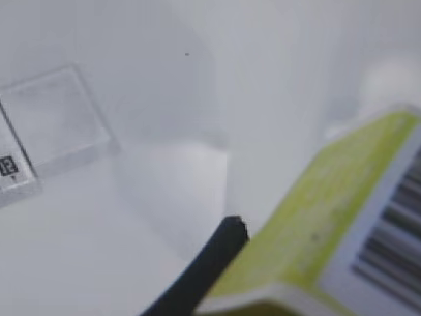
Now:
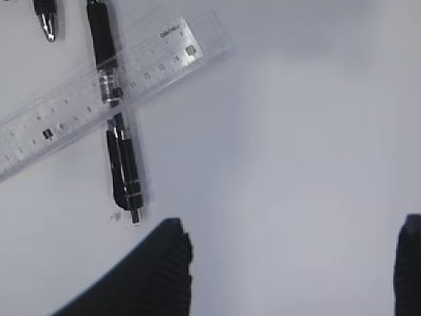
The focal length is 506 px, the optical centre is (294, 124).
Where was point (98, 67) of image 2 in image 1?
out of view
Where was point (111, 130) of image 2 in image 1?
out of view
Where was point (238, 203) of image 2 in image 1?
out of view
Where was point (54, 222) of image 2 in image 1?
out of view
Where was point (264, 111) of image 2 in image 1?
[158, 259]
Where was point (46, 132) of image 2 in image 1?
out of view
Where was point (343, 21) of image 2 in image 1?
[331, 126]
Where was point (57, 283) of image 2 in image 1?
out of view
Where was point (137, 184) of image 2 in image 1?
out of view
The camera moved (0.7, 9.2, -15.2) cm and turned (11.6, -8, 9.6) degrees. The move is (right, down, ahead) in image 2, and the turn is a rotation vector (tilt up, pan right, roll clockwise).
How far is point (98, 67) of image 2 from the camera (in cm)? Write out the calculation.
In image 1: out of view, so can't triangulate
Estimated depth ≈ 29.9 cm
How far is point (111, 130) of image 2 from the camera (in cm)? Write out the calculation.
In image 1: out of view, so can't triangulate
Estimated depth ≈ 30.5 cm
